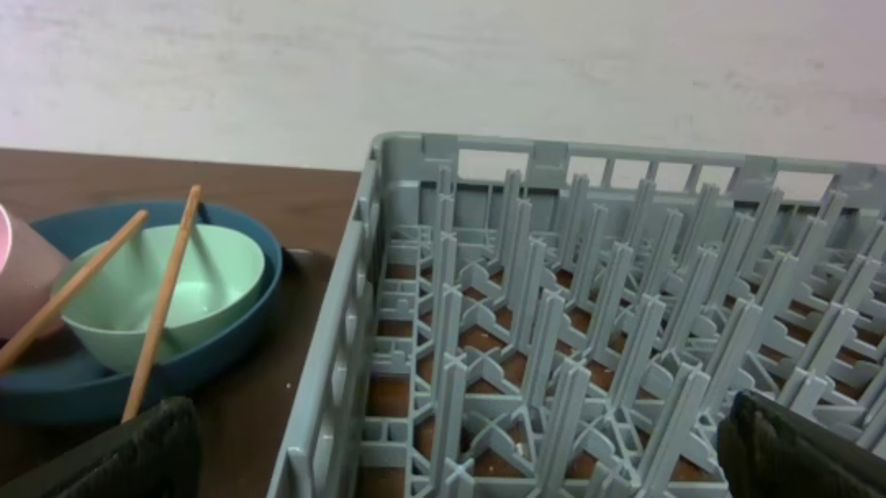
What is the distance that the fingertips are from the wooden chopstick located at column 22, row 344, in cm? I'd put it at 26.7 cm.
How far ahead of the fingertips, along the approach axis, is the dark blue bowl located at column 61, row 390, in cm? Approx. 12.5 cm.
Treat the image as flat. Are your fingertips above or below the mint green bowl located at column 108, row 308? In the image, the fingertips are below the mint green bowl located at column 108, row 308.
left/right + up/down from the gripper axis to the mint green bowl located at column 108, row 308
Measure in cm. You'd move 22.5 cm left and 10.9 cm down.
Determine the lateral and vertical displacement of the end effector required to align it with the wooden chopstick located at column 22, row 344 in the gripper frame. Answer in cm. It's 21.2 cm left and 8.0 cm down.
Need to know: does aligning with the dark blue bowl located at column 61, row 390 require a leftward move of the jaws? yes
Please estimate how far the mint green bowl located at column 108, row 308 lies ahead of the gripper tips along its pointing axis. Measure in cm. Looks like 22.3 cm.
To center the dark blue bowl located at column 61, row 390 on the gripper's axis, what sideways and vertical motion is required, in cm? You'd move 18.5 cm left and 9.4 cm down.
